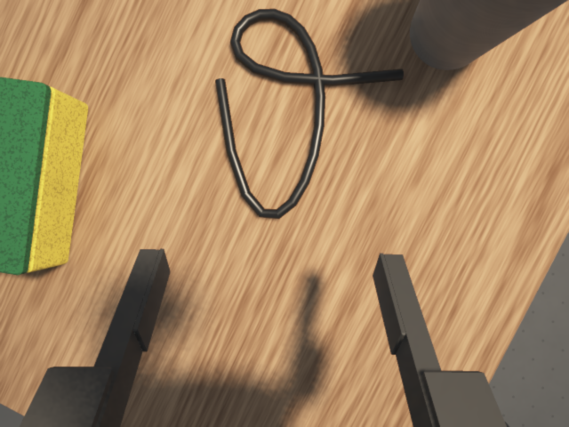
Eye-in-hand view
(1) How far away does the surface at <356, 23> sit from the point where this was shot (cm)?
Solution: 22.2
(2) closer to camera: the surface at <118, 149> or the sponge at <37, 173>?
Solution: sponge at <37, 173>
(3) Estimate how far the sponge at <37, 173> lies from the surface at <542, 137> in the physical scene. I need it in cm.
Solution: 29.4
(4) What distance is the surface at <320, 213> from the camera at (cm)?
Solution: 22.5
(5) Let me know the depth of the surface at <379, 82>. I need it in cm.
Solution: 22.2
